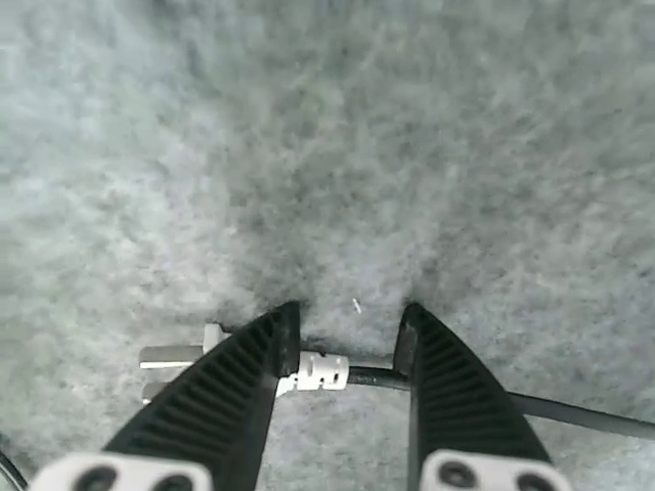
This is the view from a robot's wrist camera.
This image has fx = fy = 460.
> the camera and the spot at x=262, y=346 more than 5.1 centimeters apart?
Yes.
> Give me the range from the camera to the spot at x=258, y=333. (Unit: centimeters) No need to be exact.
11 centimeters.
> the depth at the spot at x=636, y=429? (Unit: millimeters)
149 millimeters.
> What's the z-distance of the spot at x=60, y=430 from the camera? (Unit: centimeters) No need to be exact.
14 centimeters.
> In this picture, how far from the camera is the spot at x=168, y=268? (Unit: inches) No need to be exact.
4 inches.
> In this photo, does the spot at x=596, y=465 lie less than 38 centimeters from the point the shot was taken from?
Yes.
